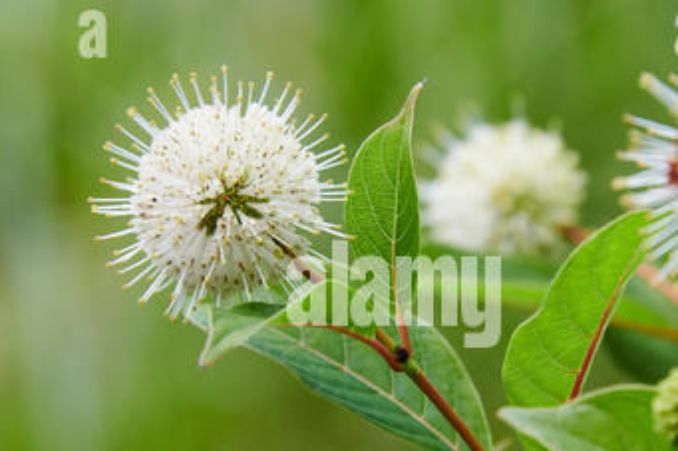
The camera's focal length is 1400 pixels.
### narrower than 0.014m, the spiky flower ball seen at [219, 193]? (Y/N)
N

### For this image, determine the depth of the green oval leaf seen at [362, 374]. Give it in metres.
0.195m

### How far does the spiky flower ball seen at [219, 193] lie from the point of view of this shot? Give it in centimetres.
18.9cm

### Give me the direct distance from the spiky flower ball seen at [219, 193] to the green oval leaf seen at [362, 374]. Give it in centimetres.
3.2cm

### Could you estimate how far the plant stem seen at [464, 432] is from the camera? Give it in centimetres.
18.1cm

